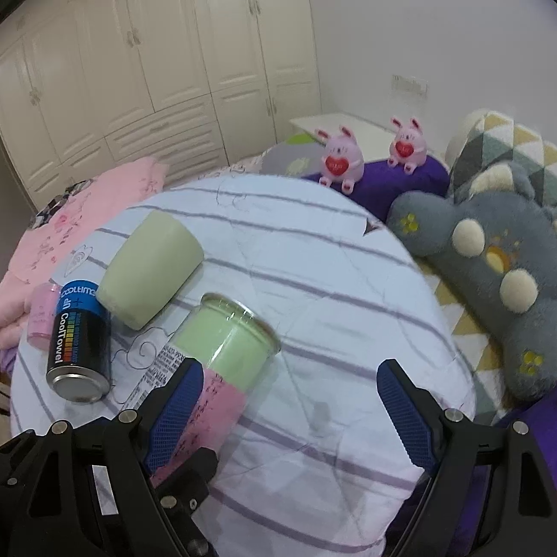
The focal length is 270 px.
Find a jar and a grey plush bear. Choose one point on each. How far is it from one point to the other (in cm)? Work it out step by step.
Jar: pixel (220, 333), depth ≈ 14.5 cm
Grey plush bear: pixel (501, 283), depth ≈ 42.1 cm
Difference across the image ≈ 48.7 cm
Depth difference = 42.1 - 14.5 = 27.6 cm
Distance = √(difference across the image² + depth difference²) = √(48.7² + 27.6²) = 56.0 cm
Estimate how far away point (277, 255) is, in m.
0.259
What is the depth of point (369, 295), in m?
0.216
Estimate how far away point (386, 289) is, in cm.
21.8
